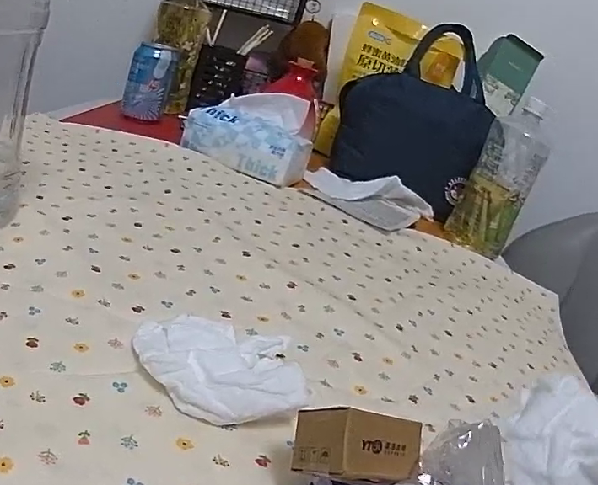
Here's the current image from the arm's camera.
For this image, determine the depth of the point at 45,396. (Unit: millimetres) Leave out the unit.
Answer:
208
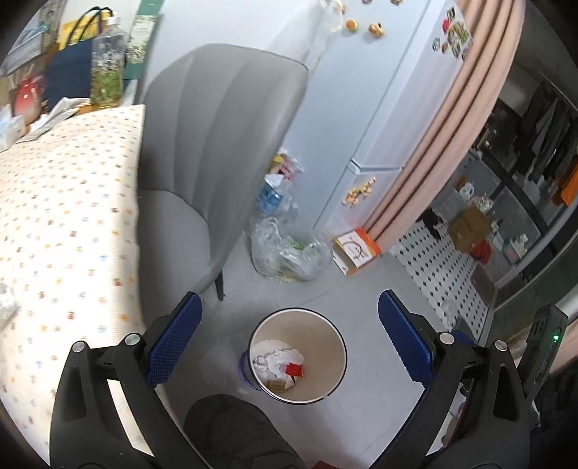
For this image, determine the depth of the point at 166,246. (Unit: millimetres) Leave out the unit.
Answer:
496
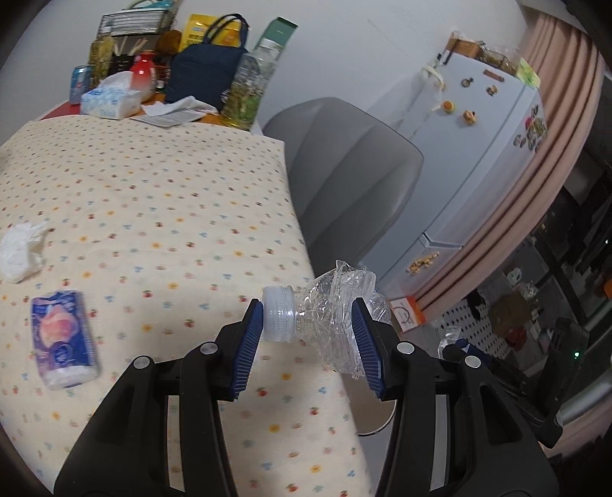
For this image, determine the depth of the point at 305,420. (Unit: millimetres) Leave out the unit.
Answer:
152
